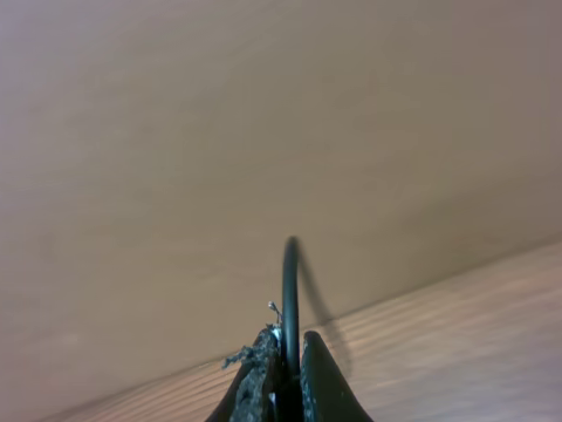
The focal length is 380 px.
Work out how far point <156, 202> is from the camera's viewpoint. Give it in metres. 0.314
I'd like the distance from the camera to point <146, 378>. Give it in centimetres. 46.6
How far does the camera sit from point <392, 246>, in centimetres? 35.1
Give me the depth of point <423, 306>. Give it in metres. 0.364
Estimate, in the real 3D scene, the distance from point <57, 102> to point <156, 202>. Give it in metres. 0.098
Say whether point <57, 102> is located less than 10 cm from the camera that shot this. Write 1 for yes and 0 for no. 0
